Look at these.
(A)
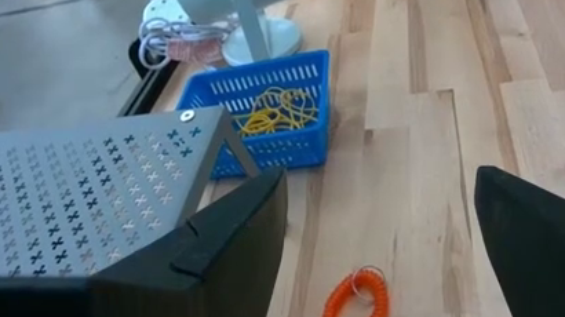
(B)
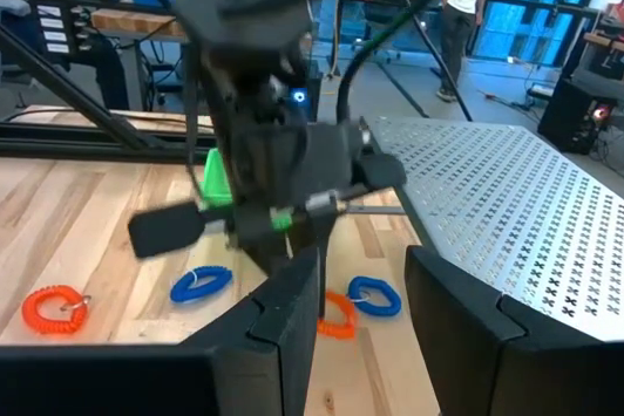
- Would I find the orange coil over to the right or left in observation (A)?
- right
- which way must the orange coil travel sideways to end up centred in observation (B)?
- right
